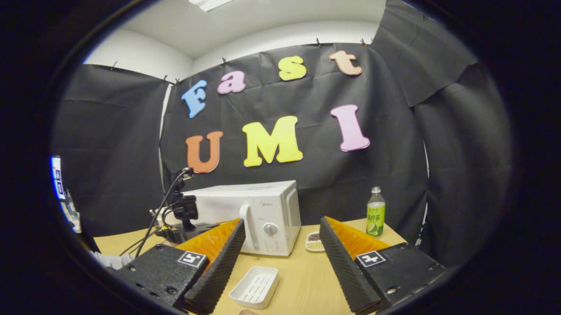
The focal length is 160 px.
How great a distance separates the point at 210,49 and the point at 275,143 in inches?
91.06

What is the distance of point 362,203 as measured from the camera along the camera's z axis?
709 mm

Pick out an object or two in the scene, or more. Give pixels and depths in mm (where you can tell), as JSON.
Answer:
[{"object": "green bottle", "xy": [376, 218], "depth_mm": 370}, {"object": "white box-shaped microwave oven", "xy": [251, 213], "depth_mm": 403}, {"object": "light wooden bench", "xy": [304, 291]}, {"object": "white ribbed plastic tray", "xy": [255, 286]}]

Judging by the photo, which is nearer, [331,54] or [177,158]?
[331,54]

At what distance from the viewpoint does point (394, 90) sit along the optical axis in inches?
26.87

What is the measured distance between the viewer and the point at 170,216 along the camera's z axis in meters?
0.44

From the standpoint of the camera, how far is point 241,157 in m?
0.93

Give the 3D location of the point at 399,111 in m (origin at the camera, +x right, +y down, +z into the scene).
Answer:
(0.699, -0.307, 0.672)

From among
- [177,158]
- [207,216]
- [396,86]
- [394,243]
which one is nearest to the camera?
[394,243]

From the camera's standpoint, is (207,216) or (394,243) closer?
(394,243)

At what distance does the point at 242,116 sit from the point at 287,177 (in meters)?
0.54

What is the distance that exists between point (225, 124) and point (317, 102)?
0.61 meters

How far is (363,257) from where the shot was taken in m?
0.06

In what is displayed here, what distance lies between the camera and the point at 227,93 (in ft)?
3.31

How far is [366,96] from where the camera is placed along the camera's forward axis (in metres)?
0.75

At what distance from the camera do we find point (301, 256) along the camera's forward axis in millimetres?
378

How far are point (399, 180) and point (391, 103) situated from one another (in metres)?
0.51

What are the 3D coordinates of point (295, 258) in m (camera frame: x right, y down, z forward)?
(0.047, 0.346, 0.372)
